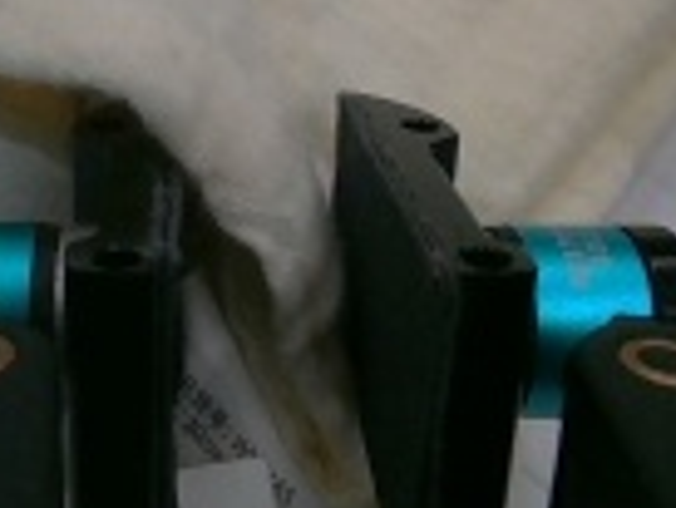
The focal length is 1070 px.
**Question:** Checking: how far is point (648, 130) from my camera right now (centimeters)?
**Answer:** 13.2cm.

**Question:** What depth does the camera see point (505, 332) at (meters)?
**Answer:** 0.075m.

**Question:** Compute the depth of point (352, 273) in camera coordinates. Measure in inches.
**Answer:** 3.6in.

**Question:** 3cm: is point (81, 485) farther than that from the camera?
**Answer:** Yes.

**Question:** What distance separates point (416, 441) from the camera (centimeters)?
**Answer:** 7.9cm.

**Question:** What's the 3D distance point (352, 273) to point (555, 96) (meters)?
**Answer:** 0.028m.

